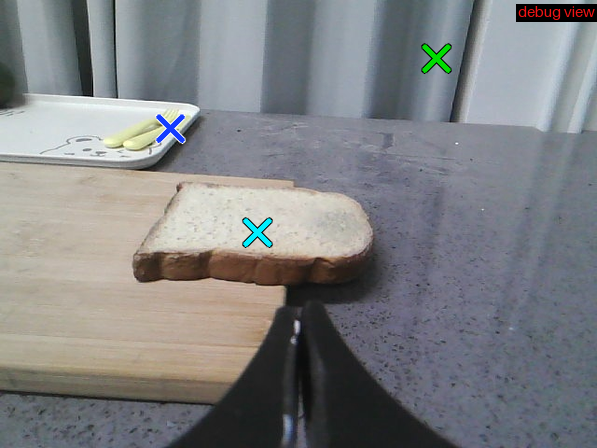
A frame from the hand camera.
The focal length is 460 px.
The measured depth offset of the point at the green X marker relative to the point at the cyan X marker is 426 millimetres.
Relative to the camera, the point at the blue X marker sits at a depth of 583 millimetres.
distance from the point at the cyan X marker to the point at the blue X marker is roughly 350 millimetres
